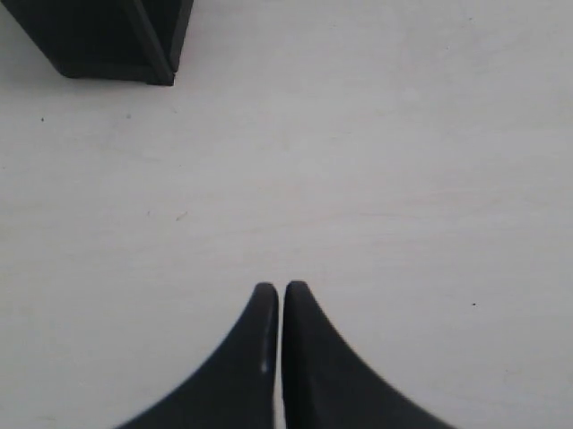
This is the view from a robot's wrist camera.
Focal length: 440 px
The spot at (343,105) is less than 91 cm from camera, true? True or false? true
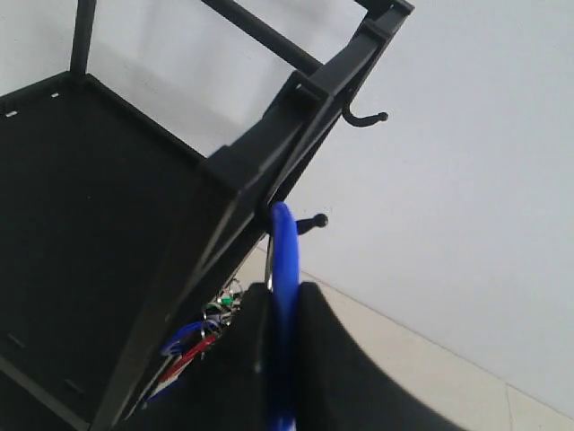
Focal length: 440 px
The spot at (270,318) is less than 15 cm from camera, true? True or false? true
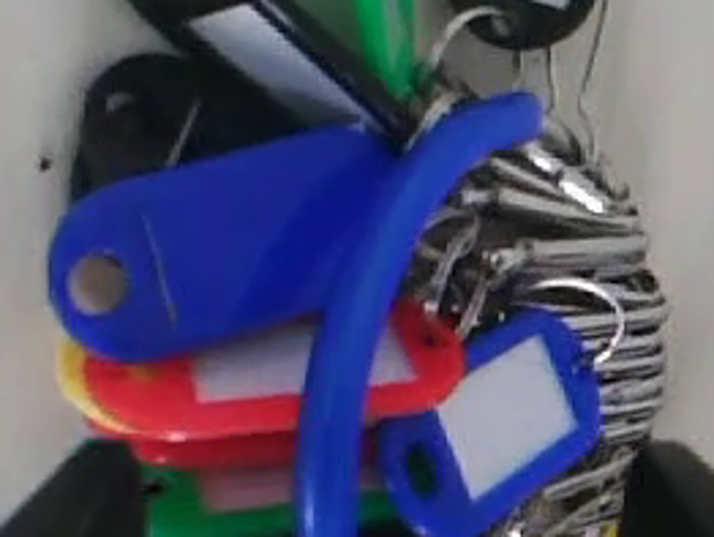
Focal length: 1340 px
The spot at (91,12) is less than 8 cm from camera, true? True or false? false
